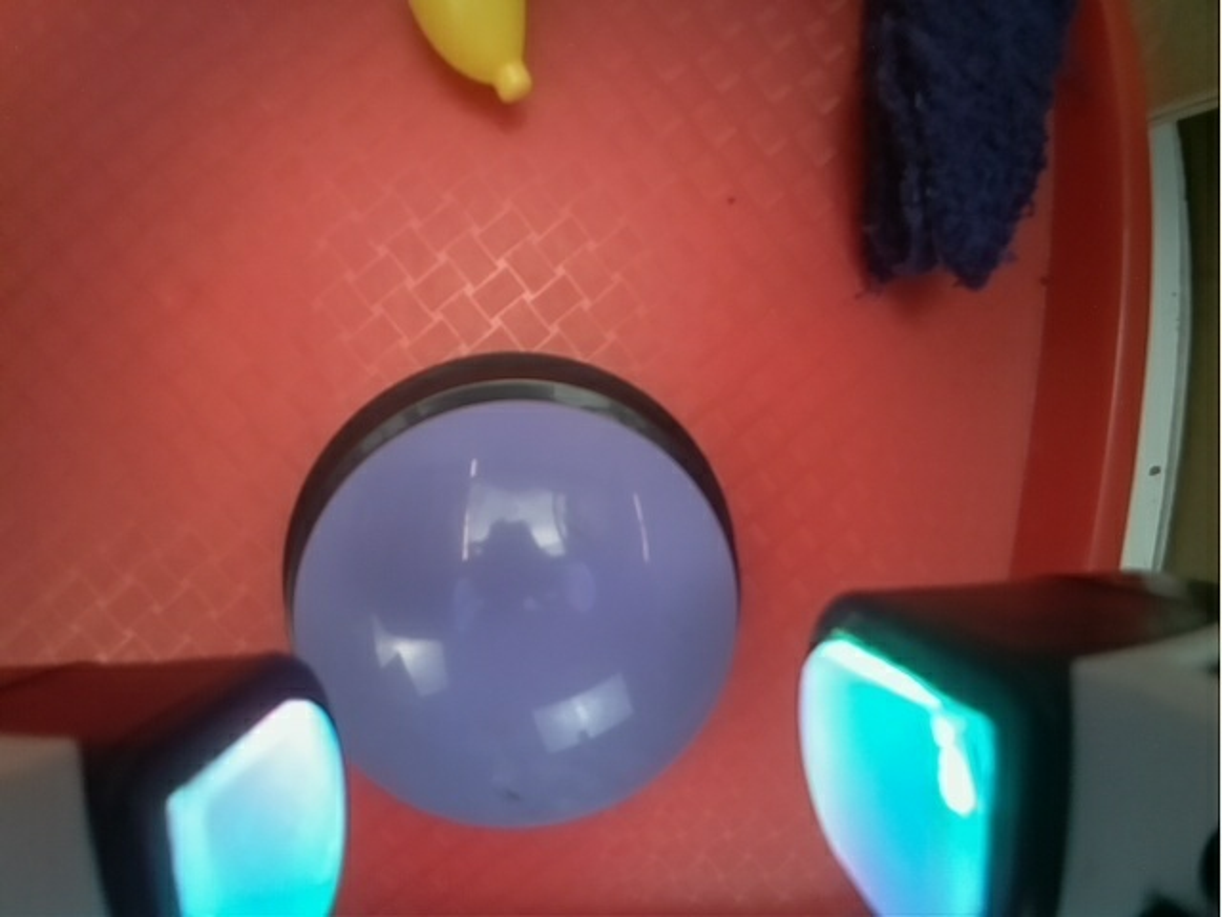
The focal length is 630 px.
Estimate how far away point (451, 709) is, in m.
0.097
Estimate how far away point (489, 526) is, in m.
0.096
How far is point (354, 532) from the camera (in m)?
0.094
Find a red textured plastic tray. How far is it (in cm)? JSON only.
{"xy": [270, 214], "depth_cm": 11.6}
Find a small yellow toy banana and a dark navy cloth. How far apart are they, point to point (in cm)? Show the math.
Small yellow toy banana: at (478, 37), depth ≈ 10.4 cm
Dark navy cloth: at (961, 71), depth ≈ 11.4 cm
Gap in the image plane ≈ 9.1 cm
Depth gap = 11.4 - 10.4 = 1.0 cm
Distance = √(gap in the image plane² + depth gap²) = √(9.1² + 1.0²) = 9.2 cm
